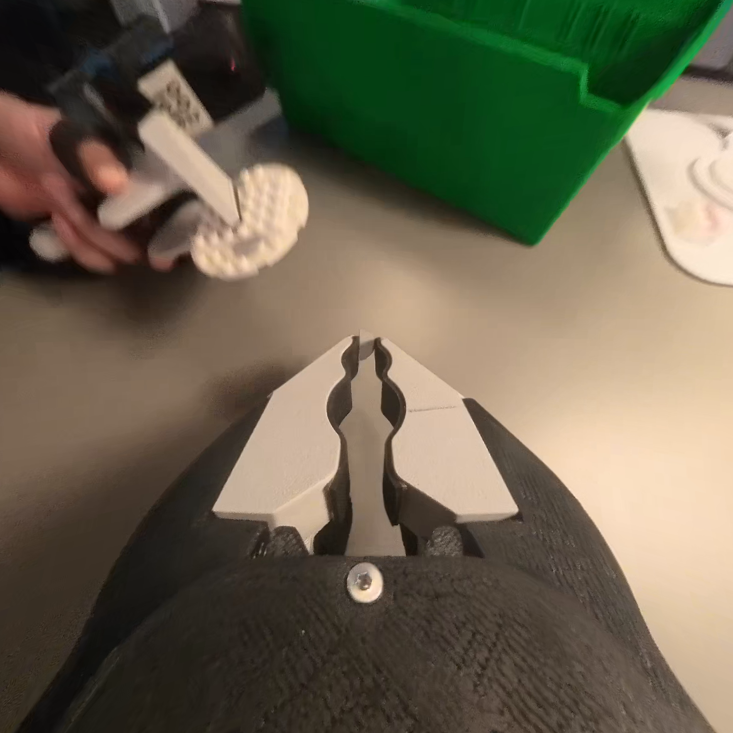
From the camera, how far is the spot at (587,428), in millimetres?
178 mm

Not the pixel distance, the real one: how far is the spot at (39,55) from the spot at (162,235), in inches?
117.8 in

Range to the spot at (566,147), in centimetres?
17.4 cm

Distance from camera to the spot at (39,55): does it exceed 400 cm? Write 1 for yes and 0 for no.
0

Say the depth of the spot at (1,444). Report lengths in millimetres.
168 mm

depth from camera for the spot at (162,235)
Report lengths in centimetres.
18.0 cm

